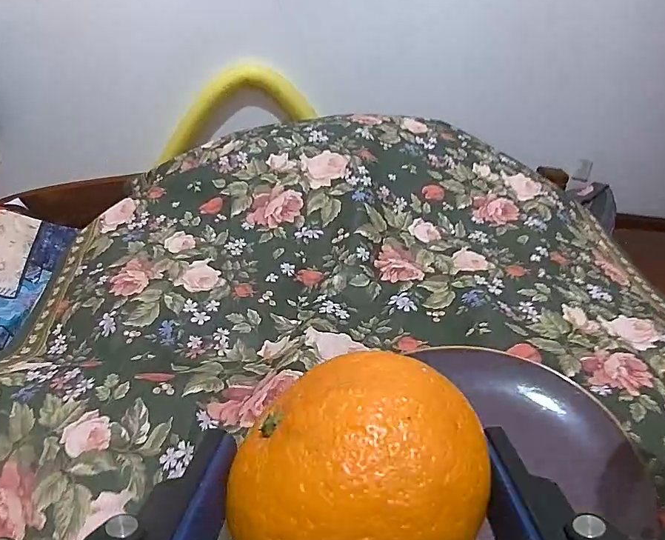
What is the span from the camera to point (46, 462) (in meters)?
0.196

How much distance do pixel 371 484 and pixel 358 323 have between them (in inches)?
11.01

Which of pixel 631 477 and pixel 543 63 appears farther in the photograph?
pixel 543 63

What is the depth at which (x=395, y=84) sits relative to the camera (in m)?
1.331

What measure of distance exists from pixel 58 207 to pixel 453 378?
31.10 inches

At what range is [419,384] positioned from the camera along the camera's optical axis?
0.317 feet

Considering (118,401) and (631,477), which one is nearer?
(631,477)

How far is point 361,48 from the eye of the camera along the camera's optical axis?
4.111ft

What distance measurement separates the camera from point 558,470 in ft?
0.685

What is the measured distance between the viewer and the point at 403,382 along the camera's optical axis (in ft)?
0.314

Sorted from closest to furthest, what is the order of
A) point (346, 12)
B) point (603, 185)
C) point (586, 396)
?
point (586, 396) → point (346, 12) → point (603, 185)

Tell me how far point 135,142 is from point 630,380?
142.1cm

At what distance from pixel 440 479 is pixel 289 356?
0.736 ft

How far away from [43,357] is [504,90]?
148.4 centimetres

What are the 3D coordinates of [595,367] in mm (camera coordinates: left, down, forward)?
(-192, 67, 287)

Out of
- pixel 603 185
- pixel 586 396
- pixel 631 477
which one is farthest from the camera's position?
pixel 603 185

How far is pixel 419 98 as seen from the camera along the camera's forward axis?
4.486 ft

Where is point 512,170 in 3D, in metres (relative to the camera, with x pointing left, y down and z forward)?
(-0.240, -0.140, 0.574)

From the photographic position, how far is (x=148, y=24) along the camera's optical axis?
3.633 ft

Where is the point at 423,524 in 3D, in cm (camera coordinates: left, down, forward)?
(-1.7, 5.0, 7.8)

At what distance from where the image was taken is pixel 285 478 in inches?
3.36

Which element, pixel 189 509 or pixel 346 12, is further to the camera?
pixel 346 12

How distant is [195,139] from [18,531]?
1.310 m
